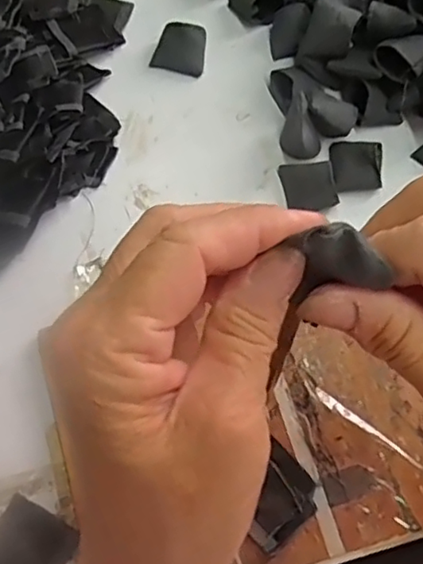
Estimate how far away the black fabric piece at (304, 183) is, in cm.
42.7
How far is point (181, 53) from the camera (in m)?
0.460
